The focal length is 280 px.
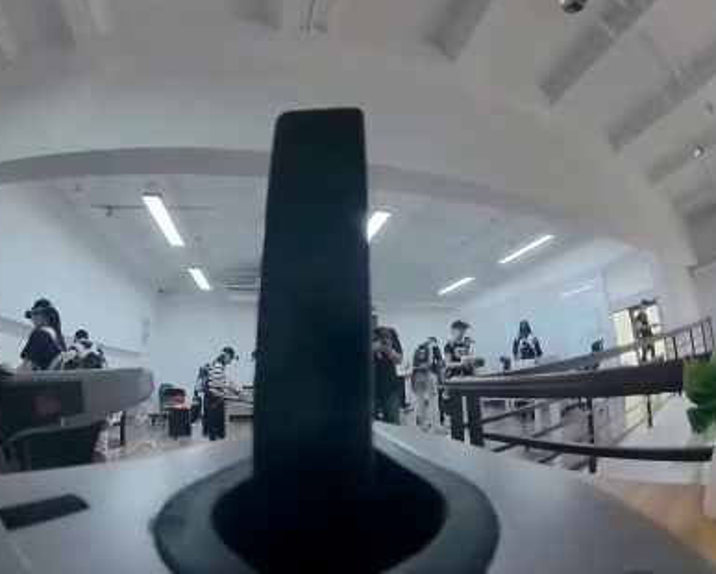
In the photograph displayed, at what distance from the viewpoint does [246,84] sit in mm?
1368

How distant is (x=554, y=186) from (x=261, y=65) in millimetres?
2388

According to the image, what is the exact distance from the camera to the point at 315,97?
148.3cm

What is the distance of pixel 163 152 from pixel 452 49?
95.74 inches

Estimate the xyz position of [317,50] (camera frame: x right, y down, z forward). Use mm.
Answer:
(-256, -1688, 1621)

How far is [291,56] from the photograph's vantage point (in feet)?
5.04

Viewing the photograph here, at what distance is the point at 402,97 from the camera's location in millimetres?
1716

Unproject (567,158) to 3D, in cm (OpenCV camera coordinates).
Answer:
(207.9, -124.7, 228.9)

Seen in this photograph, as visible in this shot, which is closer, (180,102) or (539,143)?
(180,102)

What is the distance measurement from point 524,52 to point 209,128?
297.9 centimetres

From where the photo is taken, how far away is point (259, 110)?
1342 millimetres

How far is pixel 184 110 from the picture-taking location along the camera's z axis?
1201mm

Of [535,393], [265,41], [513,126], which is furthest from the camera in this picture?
[513,126]

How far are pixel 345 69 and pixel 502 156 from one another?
51.00 inches

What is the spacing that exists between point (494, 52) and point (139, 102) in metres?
3.00

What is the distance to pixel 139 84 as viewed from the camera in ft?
3.81

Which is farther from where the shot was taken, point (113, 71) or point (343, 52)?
point (343, 52)

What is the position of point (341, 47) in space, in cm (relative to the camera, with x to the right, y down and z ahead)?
(-8.8, -179.9, 170.8)

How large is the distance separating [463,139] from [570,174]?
1.34 meters

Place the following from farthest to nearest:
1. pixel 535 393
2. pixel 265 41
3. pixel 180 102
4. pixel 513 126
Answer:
pixel 513 126 > pixel 265 41 > pixel 180 102 > pixel 535 393

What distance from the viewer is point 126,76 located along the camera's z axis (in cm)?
114.7

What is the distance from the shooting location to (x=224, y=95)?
1.30 meters

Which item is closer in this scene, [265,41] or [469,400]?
[469,400]
